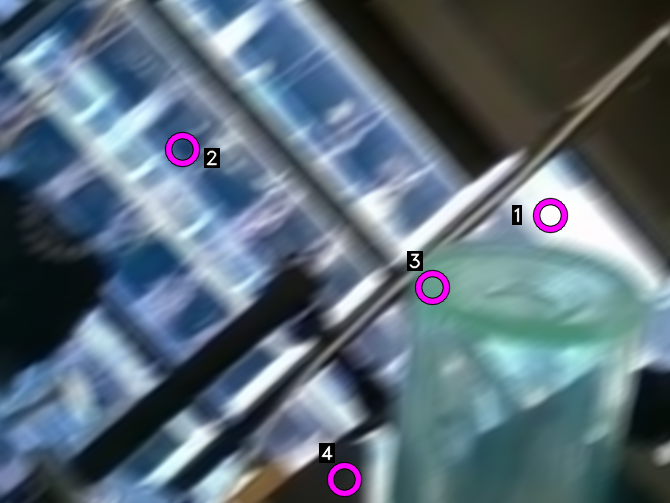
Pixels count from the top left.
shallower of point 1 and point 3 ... Point 3
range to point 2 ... 354 centimeters
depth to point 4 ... 9 centimeters
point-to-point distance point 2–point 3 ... 352 centimeters
